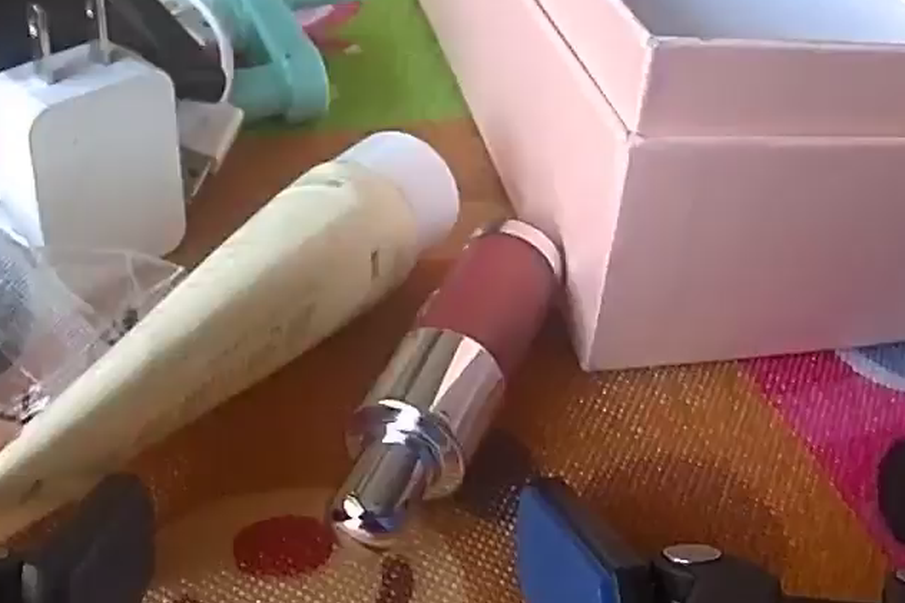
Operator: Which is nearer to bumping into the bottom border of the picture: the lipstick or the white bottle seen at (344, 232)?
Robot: The lipstick.
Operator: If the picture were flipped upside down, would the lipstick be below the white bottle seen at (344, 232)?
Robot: No.
